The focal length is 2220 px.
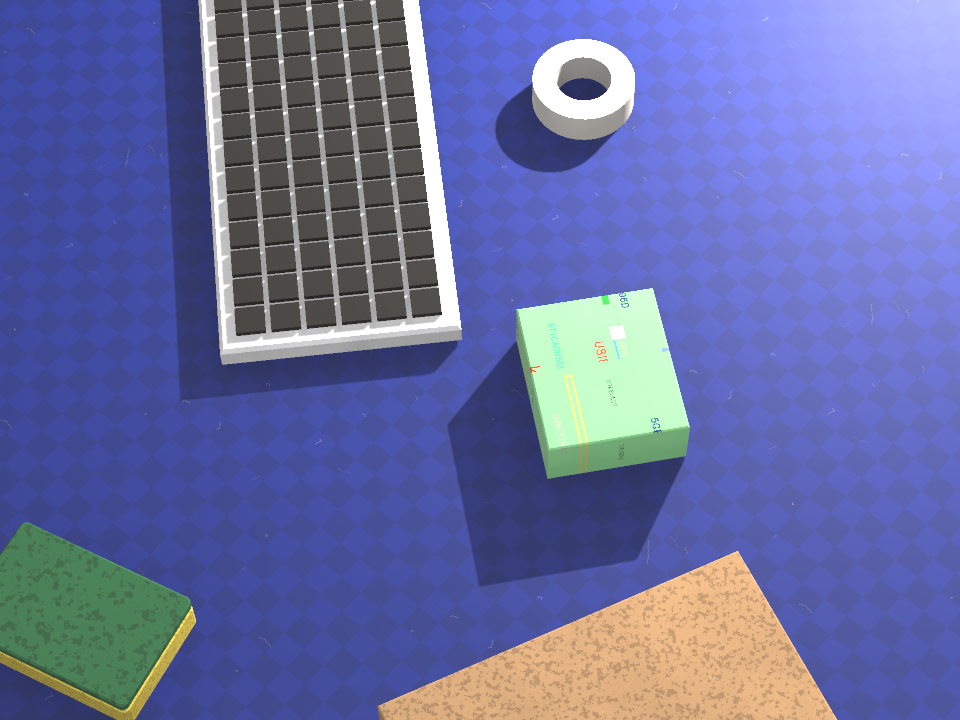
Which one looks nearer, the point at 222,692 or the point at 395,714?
the point at 395,714

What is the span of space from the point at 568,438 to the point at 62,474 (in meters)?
0.27

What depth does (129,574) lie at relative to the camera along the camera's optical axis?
3.628 feet

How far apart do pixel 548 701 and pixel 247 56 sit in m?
0.47

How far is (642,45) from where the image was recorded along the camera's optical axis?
1.31 metres

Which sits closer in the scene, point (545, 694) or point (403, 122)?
point (545, 694)

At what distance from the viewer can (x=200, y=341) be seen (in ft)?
3.96

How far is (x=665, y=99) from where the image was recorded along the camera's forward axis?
1.29 metres

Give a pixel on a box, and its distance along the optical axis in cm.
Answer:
(601, 383), 115.3 cm

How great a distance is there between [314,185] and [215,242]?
6.5cm

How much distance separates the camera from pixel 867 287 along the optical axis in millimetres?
1220

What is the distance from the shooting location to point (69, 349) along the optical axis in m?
1.21

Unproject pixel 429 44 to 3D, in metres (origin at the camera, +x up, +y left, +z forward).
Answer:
(0.187, 0.030, 1.316)

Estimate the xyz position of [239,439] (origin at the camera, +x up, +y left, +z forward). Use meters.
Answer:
(-0.042, 0.127, 1.175)

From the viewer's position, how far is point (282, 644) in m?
1.11

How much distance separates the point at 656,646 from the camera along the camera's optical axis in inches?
40.22

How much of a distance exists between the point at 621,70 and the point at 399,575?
337 mm

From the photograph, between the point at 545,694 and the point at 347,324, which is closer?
the point at 545,694
